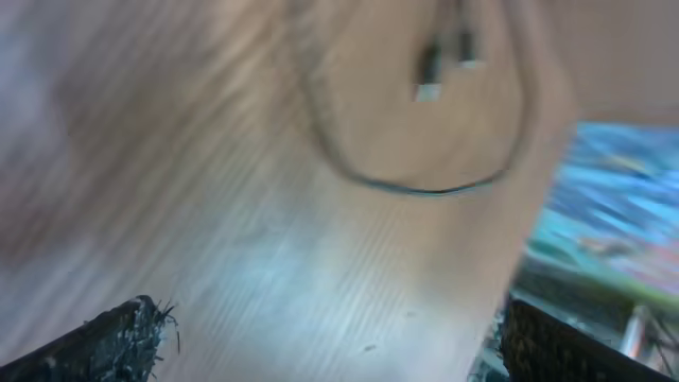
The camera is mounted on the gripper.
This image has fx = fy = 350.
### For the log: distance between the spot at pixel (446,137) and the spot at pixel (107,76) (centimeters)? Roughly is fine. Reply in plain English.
The actual distance between the spot at pixel (446,137) and the spot at pixel (107,76) is close to 23 centimetres.

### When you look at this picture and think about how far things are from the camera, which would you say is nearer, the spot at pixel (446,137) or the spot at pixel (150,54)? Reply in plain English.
Of the spot at pixel (446,137) and the spot at pixel (150,54), nearest the camera position is the spot at pixel (150,54).

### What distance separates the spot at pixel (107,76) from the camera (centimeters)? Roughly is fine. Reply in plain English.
The spot at pixel (107,76) has a depth from the camera of 14 centimetres.

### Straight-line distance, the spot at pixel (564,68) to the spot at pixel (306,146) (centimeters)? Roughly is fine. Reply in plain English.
Measured in 3D, the distance from the spot at pixel (564,68) to the spot at pixel (306,146) is 35 centimetres.

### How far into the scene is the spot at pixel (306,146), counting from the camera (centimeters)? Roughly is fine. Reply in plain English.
The estimated depth of the spot at pixel (306,146) from the camera is 21 centimetres.

